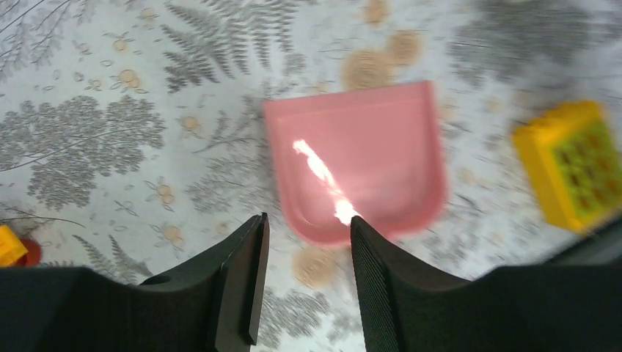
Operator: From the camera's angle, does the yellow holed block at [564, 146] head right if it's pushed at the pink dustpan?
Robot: No.
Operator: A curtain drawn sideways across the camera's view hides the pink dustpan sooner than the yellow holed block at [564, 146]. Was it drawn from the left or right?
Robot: Left.
